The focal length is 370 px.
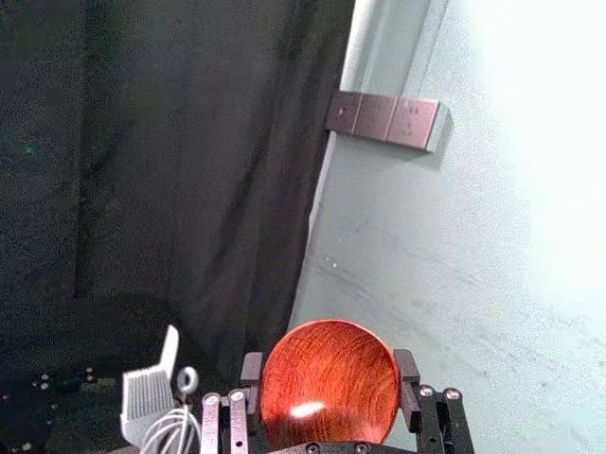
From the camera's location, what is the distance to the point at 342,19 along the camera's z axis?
0.807 meters

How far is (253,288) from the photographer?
3.085 ft

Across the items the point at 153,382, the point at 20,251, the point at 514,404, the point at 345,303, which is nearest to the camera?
the point at 153,382

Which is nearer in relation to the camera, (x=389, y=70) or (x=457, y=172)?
(x=457, y=172)

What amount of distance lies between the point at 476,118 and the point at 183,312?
75.7cm

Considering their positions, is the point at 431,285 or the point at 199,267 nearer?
the point at 431,285

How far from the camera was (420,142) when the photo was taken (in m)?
0.681

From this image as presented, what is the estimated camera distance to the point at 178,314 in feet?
2.813

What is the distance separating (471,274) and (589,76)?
0.342m

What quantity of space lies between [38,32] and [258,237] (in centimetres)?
55.6

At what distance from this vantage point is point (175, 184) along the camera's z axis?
789mm

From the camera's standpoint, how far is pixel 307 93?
832mm

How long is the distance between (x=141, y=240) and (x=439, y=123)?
0.648 metres

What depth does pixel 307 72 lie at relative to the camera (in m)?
0.820

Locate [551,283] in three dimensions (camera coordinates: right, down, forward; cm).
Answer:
(37.7, 8.4, 55.9)

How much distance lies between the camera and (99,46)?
63.6cm

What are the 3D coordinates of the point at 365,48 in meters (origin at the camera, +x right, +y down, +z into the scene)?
(0.139, -0.393, 0.812)

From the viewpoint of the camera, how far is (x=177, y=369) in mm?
674

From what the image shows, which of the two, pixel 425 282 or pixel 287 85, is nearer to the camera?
pixel 425 282

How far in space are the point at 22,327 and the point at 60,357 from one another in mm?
113

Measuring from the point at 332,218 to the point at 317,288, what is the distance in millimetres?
179

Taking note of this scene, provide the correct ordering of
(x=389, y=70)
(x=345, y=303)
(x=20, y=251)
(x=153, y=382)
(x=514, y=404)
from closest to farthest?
(x=153, y=382), (x=514, y=404), (x=20, y=251), (x=389, y=70), (x=345, y=303)

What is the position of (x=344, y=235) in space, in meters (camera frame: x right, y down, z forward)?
(0.096, 0.019, 0.857)
